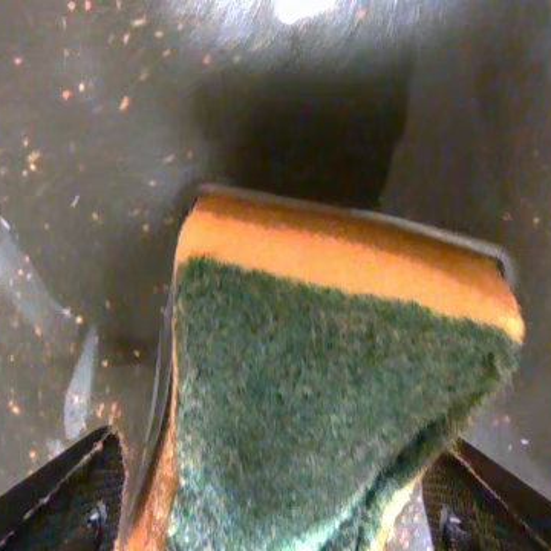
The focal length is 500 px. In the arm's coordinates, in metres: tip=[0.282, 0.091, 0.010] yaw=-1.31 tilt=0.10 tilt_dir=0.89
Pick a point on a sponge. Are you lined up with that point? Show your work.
Sponge: pixel (348, 326)
Going straight down, the gripper lands at: (274, 406)
Offset right in the image ≈ 0.013 m
Offset up in the image ≈ 0.032 m
Image right, in the arm's axes = (cos(yaw), sin(yaw)) = (cos(-1.31), sin(-1.31)) = (0.258, -0.966)
Image up, in the arm's axes = (-sin(yaw), cos(yaw)) = (0.966, 0.258)
Move = offset right × image right + offset up × image up = 0.013 × (0.258, -0.966) + 0.032 × (0.966, 0.258) = (0.034, -0.004) m
New position = tip + move = (0.282, 0.091) + (0.034, -0.004) = (0.316, 0.087) m
Length of the move = √(0.034² + (-0.004)²) = 0.034 m
Lined up (within 0.02 m)? 0.034 ≥ 0.02, so no
